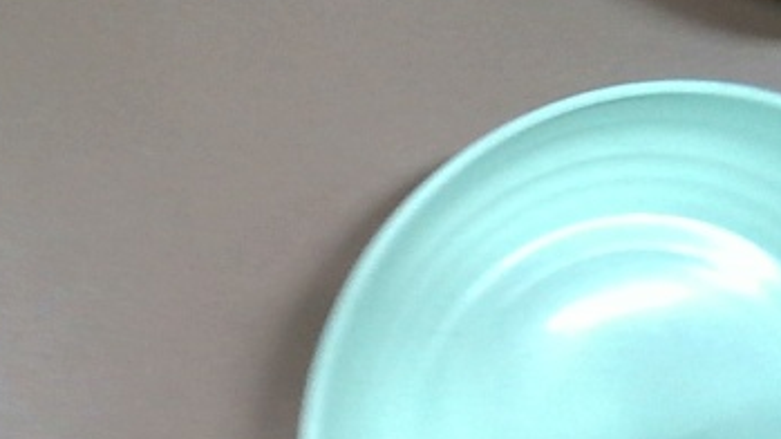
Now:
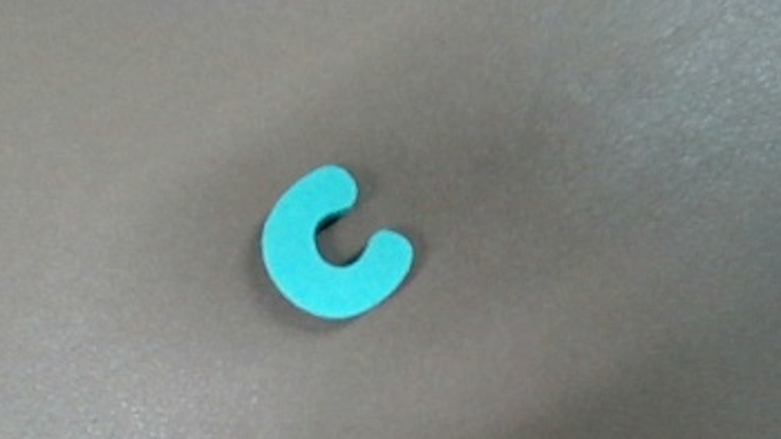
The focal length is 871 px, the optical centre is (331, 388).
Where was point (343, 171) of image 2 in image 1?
out of view
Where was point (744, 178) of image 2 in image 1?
out of view
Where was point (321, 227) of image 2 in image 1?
out of view
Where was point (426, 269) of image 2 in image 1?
out of view
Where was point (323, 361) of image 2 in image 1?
out of view
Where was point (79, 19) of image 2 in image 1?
out of view
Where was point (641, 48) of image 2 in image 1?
out of view
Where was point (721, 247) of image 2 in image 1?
out of view
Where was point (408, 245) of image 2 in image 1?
out of view
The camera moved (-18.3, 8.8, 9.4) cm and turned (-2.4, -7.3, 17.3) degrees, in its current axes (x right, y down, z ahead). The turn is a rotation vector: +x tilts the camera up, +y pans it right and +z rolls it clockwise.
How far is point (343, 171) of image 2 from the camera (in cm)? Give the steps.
In image 1: out of view, so can't triangulate
Depth ≈ 14.6 cm
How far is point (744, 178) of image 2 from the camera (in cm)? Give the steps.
In image 1: out of view, so can't triangulate
Depth ≈ 15.1 cm
